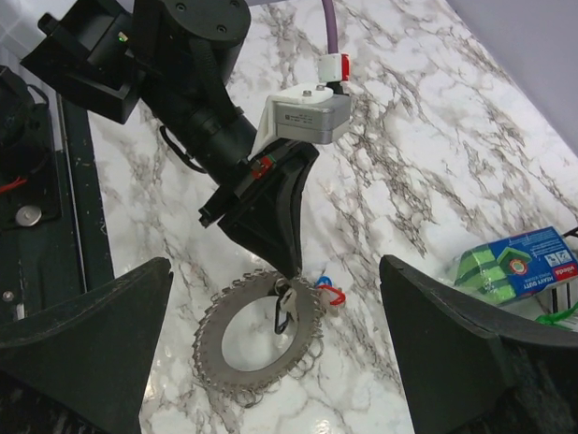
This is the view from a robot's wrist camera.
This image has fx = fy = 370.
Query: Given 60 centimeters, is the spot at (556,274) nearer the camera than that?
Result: Yes.
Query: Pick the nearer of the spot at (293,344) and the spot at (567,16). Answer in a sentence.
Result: Between the spot at (293,344) and the spot at (567,16), the one more in the foreground is the spot at (293,344).
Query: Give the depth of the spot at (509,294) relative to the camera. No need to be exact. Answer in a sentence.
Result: From the viewpoint of this photo, the spot at (509,294) is 39 centimeters away.
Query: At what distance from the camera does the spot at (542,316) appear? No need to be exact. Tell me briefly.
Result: The spot at (542,316) sits 41 centimeters from the camera.
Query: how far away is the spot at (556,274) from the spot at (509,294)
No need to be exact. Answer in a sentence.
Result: The straight-line distance between the spot at (509,294) and the spot at (556,274) is 6 centimeters.
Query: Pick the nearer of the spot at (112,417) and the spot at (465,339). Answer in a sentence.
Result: In the comparison between the spot at (112,417) and the spot at (465,339), the closer to the camera is the spot at (465,339).
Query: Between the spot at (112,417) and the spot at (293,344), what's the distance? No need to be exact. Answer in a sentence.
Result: The distance from the spot at (112,417) to the spot at (293,344) is 33 centimeters.
